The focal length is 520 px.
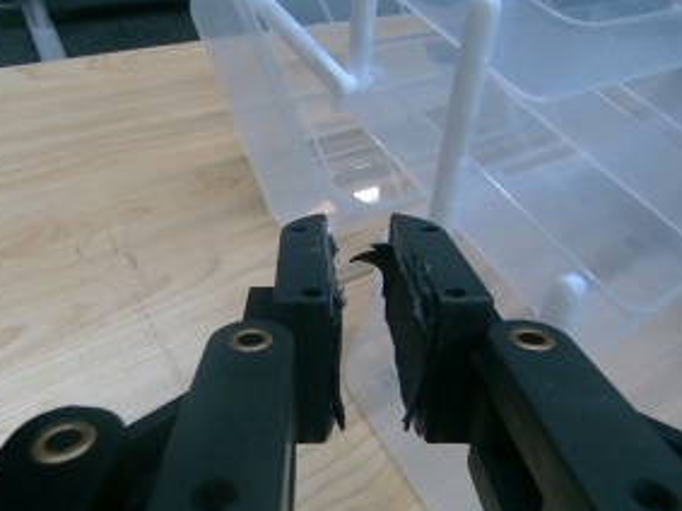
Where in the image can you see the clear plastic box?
(533, 184)

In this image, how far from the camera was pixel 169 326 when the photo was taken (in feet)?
0.961

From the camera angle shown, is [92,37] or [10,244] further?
[92,37]

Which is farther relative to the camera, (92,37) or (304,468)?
(92,37)

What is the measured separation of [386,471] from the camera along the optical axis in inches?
10.50

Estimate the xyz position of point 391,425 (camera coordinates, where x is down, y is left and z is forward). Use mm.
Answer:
(92, -27, 282)

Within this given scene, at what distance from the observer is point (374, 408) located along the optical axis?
28.6cm

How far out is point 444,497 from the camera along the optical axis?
0.264 m

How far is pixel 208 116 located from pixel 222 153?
4.5cm

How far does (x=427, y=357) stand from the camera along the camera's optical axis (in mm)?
84

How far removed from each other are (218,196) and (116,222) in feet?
0.230

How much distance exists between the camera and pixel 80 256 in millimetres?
311

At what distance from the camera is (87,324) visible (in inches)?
11.17

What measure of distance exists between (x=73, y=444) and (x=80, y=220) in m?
0.305

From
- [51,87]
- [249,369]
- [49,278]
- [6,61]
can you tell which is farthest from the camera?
[6,61]

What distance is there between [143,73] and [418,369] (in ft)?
1.416

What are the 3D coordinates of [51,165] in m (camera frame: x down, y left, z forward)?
(-0.062, 0.199, 0.352)

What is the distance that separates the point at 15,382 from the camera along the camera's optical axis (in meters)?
0.256
